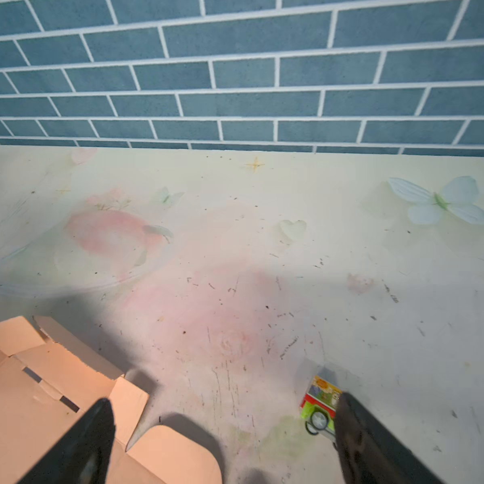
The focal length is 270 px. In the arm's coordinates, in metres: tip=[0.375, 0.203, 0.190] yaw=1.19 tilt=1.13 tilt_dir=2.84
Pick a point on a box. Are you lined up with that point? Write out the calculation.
Box: at (5, 395)
Going straight down, the gripper lands at: (249, 451)
Offset right in the image ≈ -0.221 m
Offset up in the image ≈ 0.041 m
Image right, in the arm's axes = (cos(yaw), sin(yaw)) = (cos(1.19), sin(1.19)) = (0.372, 0.928)
Image up, in the arm's axes = (-sin(yaw), cos(yaw)) = (-0.928, 0.372)
Move = offset right * image right + offset up * image up = -0.221 * (0.372, 0.928) + 0.041 * (-0.928, 0.372) = (-0.120, -0.190) m
New position = tip + move = (0.375, 0.203) + (-0.120, -0.190) = (0.255, 0.013) m
Distance to move = sqrt((-0.120)^2 + (-0.190)^2) = 0.225 m
Lined up (within 0.02 m)? 0.225 >= 0.02, so no
